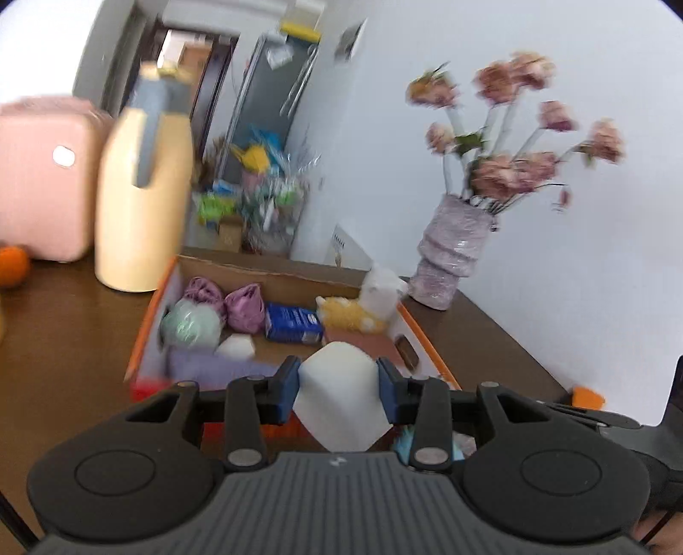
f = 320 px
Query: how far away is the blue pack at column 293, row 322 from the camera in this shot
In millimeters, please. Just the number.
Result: 418
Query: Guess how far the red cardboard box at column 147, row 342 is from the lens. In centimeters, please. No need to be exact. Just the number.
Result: 24
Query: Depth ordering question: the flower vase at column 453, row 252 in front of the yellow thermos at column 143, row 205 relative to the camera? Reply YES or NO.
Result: NO
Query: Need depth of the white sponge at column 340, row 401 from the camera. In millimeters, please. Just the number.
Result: 129
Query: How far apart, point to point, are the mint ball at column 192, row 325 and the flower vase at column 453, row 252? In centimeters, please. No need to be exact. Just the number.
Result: 51
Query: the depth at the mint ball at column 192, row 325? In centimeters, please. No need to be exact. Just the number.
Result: 30
